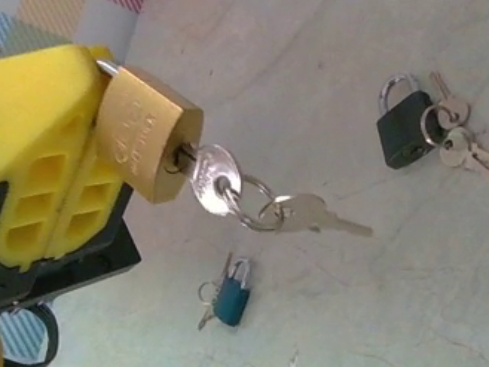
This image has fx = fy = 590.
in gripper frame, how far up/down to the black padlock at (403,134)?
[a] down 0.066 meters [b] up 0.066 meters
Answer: [a] down 0.066 meters
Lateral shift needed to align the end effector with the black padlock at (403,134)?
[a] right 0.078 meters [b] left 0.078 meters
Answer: [a] right 0.078 meters
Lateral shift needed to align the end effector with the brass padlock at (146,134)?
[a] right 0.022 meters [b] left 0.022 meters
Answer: [b] left 0.022 meters
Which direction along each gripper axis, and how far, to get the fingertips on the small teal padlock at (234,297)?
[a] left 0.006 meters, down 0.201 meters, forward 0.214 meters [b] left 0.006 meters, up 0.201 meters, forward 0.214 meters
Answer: [a] left 0.006 meters, down 0.201 meters, forward 0.214 meters
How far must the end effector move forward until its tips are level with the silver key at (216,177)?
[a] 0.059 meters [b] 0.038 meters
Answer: [b] 0.038 meters
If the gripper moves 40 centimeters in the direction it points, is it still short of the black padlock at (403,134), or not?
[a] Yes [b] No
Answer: [b] No
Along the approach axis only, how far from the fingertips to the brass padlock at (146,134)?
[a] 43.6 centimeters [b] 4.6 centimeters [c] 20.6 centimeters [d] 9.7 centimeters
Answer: [b] 4.6 centimeters
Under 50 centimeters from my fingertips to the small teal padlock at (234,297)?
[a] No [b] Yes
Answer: [b] Yes
